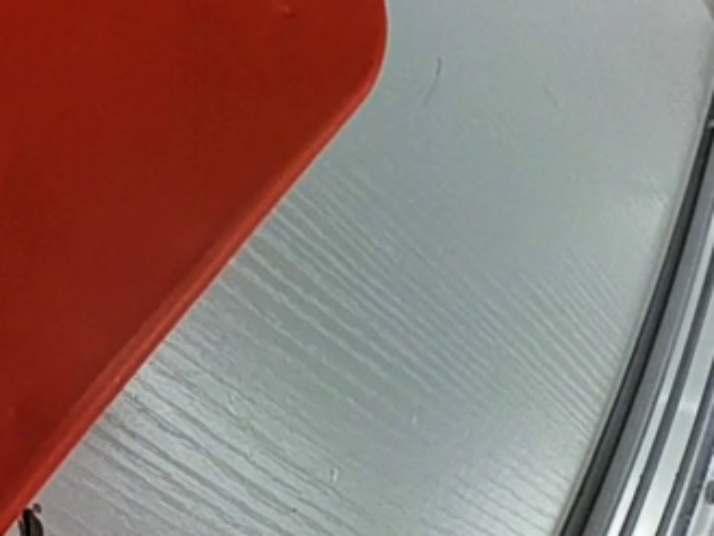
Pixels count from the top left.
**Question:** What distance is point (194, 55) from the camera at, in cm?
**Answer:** 10.4 centimetres.

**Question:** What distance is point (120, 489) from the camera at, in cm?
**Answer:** 16.1 centimetres.

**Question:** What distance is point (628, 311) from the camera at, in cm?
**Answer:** 29.4 centimetres.

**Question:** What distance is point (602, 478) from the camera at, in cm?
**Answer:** 27.6 centimetres.

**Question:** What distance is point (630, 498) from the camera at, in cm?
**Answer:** 27.3 centimetres.

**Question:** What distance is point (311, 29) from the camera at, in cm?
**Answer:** 11.5 centimetres.

